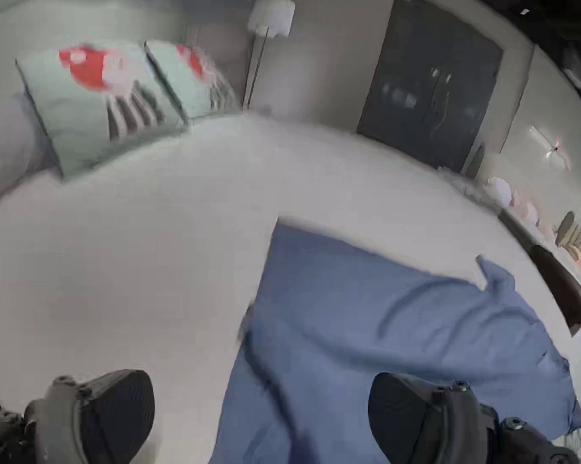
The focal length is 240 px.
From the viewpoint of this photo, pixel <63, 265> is 19 cm away.
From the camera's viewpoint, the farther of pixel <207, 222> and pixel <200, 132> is pixel <200, 132>.
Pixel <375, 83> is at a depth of 231 cm.
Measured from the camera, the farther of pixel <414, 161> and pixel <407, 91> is pixel <407, 91>.
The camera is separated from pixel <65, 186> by 31 cm.
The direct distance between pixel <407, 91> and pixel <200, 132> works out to 263 cm.
